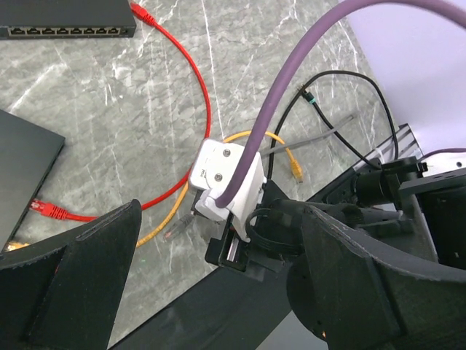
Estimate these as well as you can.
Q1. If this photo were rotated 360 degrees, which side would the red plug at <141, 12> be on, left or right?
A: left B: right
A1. A

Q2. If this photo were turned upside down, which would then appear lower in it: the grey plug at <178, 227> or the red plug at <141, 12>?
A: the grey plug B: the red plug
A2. B

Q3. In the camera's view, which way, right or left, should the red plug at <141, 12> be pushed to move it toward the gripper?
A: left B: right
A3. B

